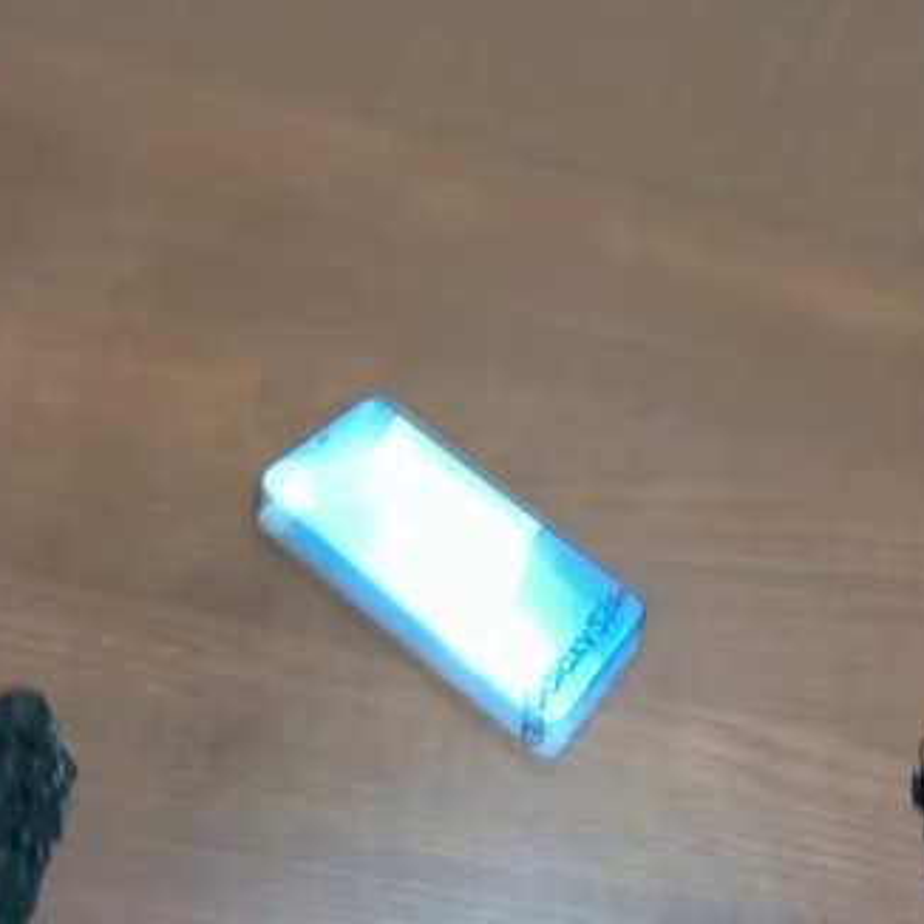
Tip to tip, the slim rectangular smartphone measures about 159 millimetres.
